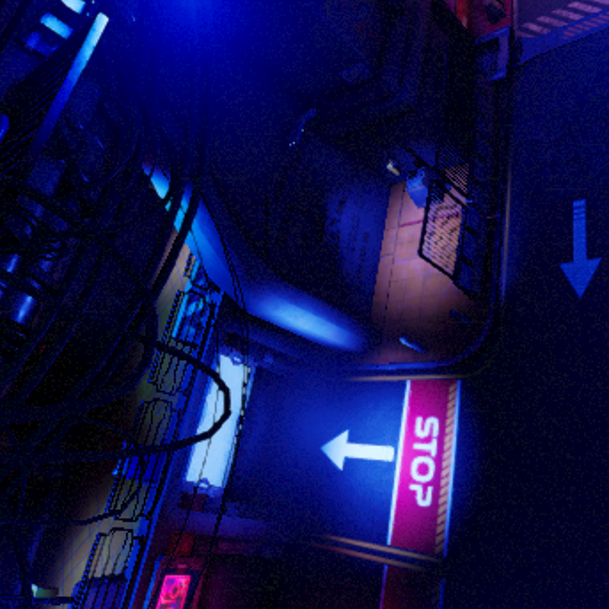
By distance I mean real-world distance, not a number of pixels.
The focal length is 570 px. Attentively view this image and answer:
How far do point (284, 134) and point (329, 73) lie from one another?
2281 mm

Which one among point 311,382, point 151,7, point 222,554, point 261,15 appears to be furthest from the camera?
point 311,382

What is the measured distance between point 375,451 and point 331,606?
13.3 ft

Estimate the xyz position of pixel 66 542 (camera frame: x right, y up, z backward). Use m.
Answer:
(-6.78, -6.73, -18.82)

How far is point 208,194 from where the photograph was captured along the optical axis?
14679 mm

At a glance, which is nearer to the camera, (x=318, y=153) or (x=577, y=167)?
(x=577, y=167)

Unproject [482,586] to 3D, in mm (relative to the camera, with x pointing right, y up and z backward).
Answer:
(4177, -6384, -13748)

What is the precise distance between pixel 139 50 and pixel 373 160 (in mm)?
10236

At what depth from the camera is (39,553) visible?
19.5 meters

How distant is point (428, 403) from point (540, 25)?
13589 mm

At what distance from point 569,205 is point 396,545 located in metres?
10.3

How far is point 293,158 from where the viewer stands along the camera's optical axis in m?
17.3

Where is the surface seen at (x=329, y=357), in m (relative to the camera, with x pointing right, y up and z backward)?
(0.95, -1.68, -19.79)

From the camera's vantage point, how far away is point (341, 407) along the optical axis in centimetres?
1887

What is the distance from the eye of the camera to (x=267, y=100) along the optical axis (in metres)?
16.7

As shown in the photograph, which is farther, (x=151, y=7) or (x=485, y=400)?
(x=485, y=400)

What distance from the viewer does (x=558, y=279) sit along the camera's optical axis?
1466 centimetres

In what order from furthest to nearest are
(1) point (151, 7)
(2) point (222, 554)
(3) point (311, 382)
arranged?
(3) point (311, 382), (2) point (222, 554), (1) point (151, 7)

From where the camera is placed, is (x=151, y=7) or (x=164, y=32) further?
(x=164, y=32)

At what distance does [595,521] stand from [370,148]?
40.9ft

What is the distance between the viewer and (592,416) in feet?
42.6

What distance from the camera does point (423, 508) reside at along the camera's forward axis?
50.9 feet

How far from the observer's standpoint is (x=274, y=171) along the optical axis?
54.8 feet
